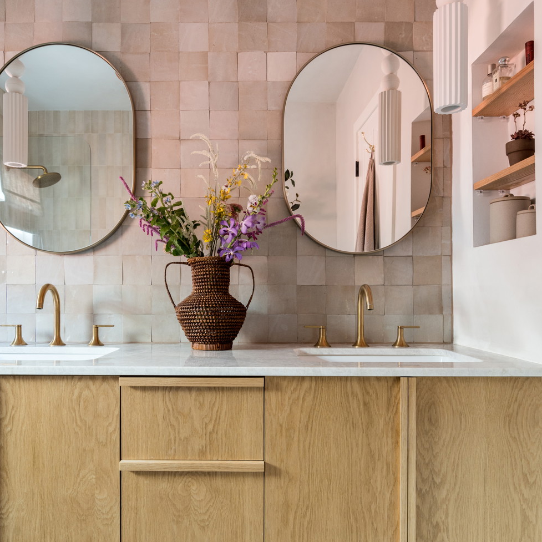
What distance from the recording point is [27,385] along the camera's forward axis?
146 centimetres

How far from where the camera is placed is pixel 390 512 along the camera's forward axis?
142cm

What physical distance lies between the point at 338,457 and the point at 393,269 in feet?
2.96

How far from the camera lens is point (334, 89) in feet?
6.71

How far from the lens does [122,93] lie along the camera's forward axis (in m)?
2.05

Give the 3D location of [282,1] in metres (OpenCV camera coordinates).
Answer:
(0.05, -1.10, 2.08)

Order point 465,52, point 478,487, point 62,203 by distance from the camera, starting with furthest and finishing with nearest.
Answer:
point 62,203 → point 465,52 → point 478,487

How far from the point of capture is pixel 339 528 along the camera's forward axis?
143 centimetres

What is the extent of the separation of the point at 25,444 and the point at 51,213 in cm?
96

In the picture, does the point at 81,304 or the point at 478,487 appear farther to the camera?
the point at 81,304

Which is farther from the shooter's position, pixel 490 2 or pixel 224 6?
pixel 224 6

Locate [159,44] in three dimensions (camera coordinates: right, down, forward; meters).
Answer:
(-0.46, -0.93, 2.08)

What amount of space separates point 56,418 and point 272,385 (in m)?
0.63

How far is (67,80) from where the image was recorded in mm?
2053

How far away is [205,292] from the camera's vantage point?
1792 millimetres

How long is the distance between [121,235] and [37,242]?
337 millimetres

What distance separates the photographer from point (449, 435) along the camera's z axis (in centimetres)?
141

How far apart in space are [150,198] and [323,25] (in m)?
1.00

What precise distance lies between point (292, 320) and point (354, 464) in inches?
29.0

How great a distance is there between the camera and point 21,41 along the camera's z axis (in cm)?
209

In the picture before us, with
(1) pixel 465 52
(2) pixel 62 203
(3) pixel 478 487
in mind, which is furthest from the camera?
(2) pixel 62 203

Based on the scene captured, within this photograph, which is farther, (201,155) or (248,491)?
(201,155)

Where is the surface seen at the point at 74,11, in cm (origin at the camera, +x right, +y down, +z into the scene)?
(-81, -106, 209)
